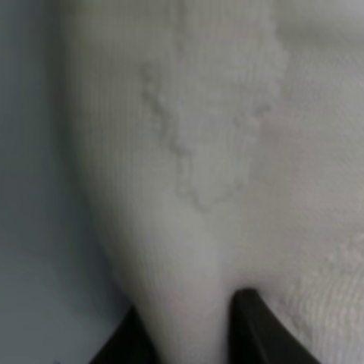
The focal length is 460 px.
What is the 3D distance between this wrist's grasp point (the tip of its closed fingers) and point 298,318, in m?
0.025

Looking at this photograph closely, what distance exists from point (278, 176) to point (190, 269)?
29 mm

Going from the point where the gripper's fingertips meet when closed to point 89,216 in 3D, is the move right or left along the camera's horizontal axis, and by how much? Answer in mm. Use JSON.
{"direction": "left", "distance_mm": 26}

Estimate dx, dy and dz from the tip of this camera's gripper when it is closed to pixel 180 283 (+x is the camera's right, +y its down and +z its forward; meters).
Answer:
(-0.004, -0.008, -0.017)

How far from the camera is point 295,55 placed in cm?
9.5

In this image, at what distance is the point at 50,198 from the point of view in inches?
4.30

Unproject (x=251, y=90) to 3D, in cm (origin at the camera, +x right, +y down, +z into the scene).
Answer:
(1.4, -1.9, 9.6)

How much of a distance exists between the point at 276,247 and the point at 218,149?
2.8 centimetres

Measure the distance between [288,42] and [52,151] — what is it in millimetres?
56

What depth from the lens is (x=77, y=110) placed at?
3.95 inches

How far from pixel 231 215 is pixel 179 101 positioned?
0.093 ft

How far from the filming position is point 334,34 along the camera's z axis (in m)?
0.094

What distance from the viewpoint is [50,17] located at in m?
0.097

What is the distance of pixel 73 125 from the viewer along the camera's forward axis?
0.102 metres

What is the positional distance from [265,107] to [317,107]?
0.037ft

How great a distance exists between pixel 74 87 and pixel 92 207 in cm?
2.7

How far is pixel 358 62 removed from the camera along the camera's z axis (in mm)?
97

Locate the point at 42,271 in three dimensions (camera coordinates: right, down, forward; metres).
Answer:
(-0.034, 0.022, 0.115)

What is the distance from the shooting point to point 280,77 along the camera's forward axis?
0.096m

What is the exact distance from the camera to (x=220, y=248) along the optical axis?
0.106 metres

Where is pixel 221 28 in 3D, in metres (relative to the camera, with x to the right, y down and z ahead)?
(0.008, -0.031, 0.092)
